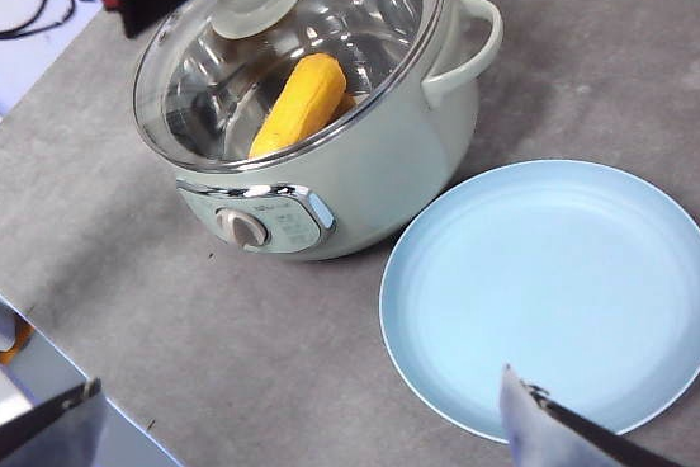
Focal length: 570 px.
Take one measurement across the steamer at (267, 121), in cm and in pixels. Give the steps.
Physical size ~ 25.2 cm
Opposite edges: (136, 121), (476, 121)
Size in the image = 476 - 136 = 340 px
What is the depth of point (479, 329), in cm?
38.8
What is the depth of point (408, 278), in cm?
42.0
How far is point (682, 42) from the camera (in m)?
0.432
